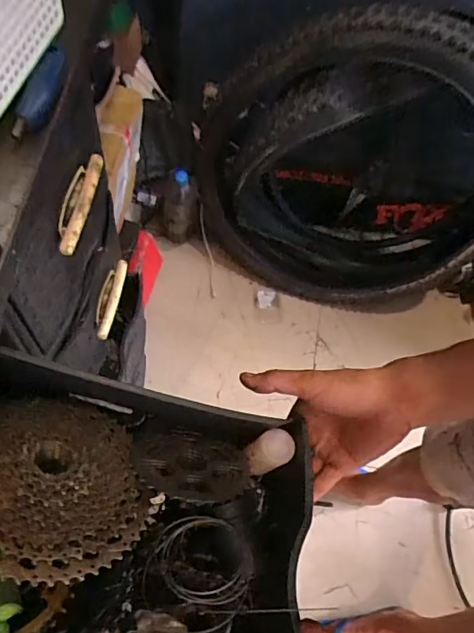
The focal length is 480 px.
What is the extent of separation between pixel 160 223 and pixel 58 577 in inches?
44.55

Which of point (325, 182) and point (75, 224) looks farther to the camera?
point (325, 182)

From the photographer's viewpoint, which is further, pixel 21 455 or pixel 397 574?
pixel 397 574

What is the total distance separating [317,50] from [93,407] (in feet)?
2.66

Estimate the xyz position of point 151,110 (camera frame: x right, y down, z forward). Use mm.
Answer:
(-201, -449, 1148)

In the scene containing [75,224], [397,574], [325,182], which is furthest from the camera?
[325,182]

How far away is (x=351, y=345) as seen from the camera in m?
1.38

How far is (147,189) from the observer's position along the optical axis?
1.24 m

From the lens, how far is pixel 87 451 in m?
0.42

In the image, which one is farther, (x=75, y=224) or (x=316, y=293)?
(x=316, y=293)

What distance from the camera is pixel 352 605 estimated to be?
41.18 inches

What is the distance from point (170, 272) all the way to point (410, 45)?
734 mm

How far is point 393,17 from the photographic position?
978 mm

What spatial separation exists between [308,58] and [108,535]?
930 millimetres

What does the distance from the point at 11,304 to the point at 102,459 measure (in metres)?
0.19

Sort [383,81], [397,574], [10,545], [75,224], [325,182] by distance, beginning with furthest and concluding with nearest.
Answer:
[325,182]
[397,574]
[383,81]
[75,224]
[10,545]

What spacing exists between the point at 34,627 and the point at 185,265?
1154 millimetres

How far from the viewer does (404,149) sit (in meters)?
1.25

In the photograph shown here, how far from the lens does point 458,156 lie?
1311mm

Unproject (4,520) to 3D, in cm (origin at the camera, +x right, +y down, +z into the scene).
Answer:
(-19.2, 16.8, 35.1)

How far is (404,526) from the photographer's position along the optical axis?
115.6 cm

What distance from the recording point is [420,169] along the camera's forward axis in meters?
1.33

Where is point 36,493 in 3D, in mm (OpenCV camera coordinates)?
(-168, 148, 363)
